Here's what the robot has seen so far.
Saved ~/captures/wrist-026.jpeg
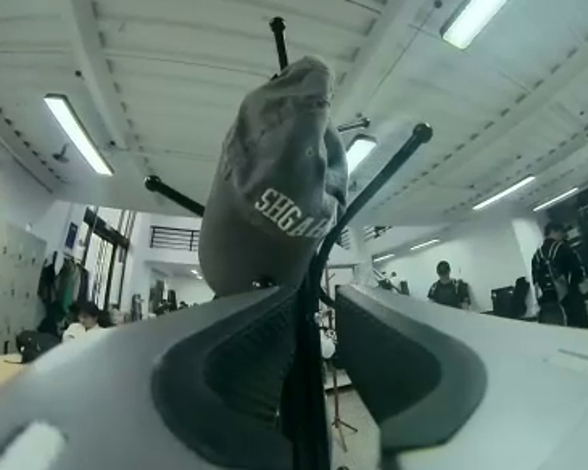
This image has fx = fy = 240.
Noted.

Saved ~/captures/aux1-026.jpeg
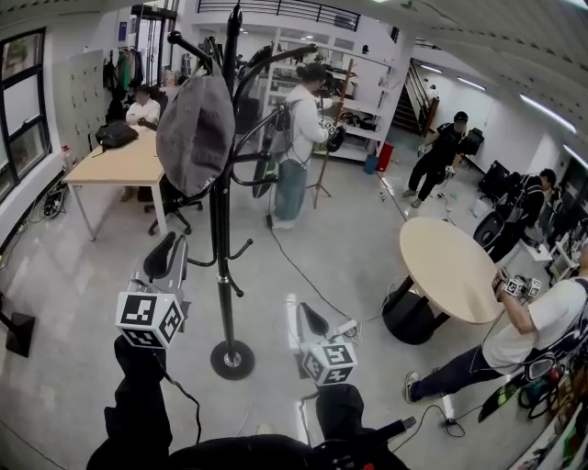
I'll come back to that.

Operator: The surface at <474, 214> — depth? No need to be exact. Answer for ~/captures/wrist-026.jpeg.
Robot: About 4.4 m from the camera.
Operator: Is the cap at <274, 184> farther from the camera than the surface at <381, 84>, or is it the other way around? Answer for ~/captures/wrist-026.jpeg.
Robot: That's the surface at <381, 84>.
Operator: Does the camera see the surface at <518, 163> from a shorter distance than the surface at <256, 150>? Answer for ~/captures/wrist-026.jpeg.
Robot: No.
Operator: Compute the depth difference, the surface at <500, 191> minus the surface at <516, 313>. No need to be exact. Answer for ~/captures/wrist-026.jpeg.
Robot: Roughly -1.1 m.
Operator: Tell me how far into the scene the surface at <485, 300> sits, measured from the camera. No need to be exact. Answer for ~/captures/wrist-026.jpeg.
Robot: I'd say 4.6 m.
